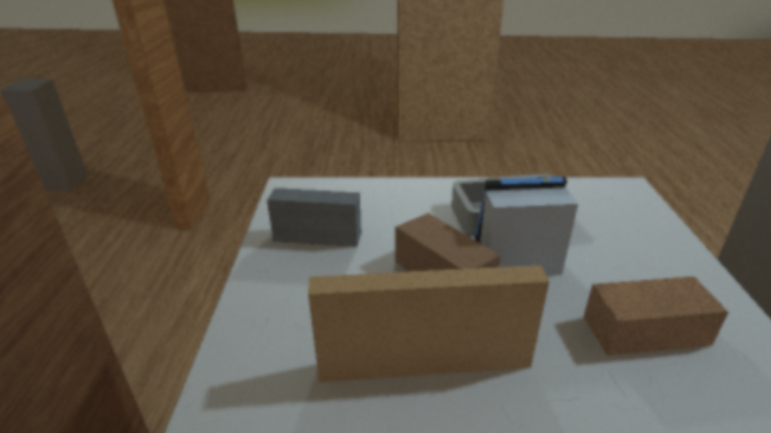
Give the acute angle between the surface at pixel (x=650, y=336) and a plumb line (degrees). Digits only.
0
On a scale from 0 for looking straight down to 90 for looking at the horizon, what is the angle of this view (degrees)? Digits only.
59
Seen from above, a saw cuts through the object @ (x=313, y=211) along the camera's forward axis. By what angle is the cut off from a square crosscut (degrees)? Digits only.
7
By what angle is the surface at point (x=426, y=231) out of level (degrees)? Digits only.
0
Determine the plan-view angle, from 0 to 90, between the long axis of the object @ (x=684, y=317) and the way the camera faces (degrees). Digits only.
85
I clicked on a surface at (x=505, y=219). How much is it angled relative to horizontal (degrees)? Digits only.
90
